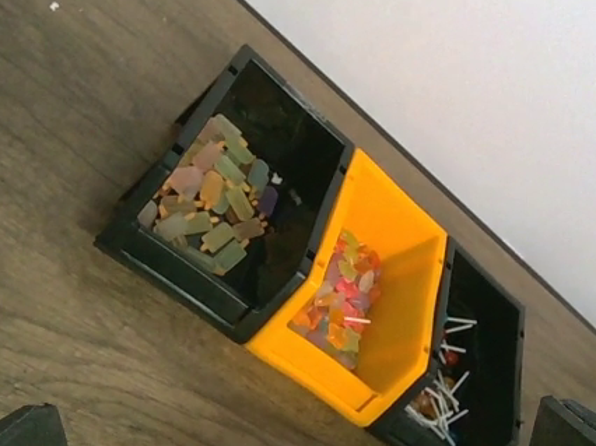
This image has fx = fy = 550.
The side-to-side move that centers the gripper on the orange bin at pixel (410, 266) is 10.0 centimeters right.
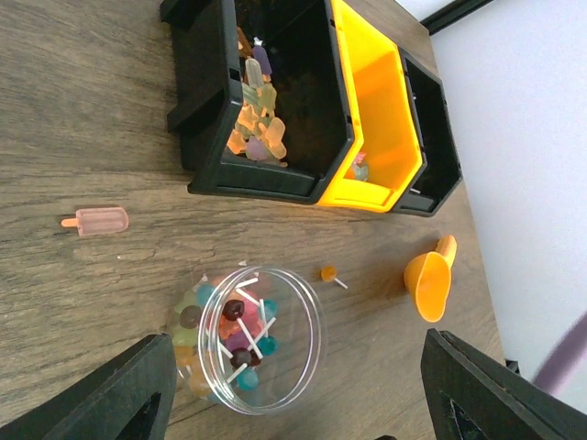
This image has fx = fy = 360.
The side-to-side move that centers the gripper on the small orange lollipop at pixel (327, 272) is 2.8 centimeters right.
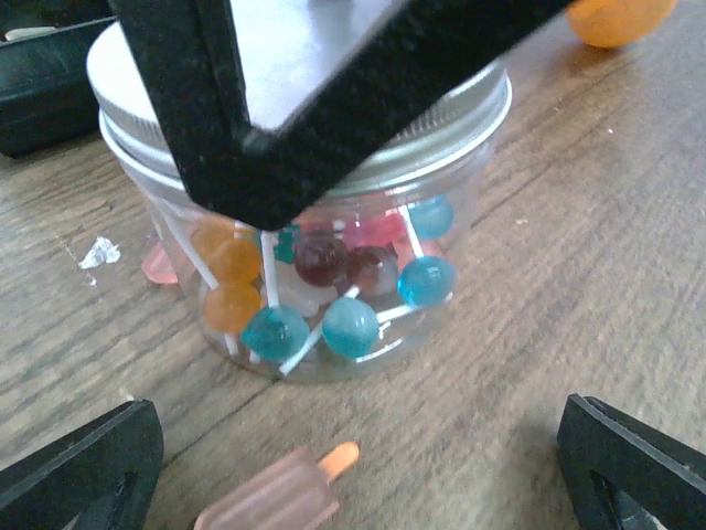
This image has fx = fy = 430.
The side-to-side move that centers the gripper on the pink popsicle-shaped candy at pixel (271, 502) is 1.9 centimeters left.
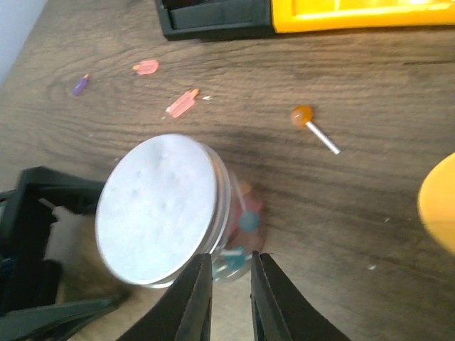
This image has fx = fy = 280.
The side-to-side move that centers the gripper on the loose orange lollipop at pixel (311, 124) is 5.5 centimeters right.
